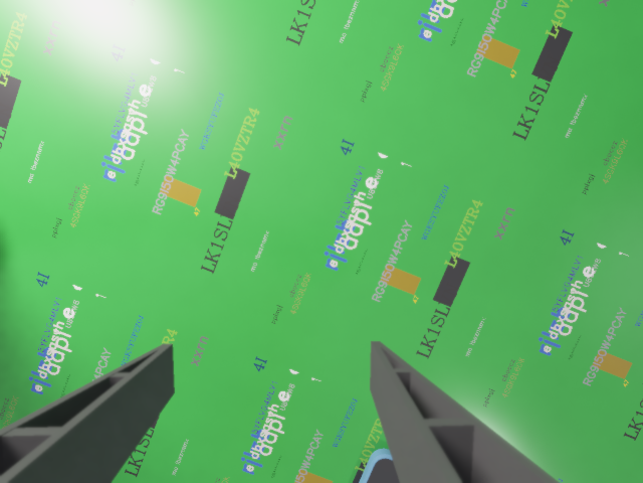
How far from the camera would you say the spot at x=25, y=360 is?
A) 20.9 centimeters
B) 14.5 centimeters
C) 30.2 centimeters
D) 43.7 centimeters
A
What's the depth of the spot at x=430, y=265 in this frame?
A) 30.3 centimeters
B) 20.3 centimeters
B
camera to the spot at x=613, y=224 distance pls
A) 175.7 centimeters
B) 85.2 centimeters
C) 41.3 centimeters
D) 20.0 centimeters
D
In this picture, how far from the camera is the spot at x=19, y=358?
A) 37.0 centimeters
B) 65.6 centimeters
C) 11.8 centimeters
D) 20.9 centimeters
D
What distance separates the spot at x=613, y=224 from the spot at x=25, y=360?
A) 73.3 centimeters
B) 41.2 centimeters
B
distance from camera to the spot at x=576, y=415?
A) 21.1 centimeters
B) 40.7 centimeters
A
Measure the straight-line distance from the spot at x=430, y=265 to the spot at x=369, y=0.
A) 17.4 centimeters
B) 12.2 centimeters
A
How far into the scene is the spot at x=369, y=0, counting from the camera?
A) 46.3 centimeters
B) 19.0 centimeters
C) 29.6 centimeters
B
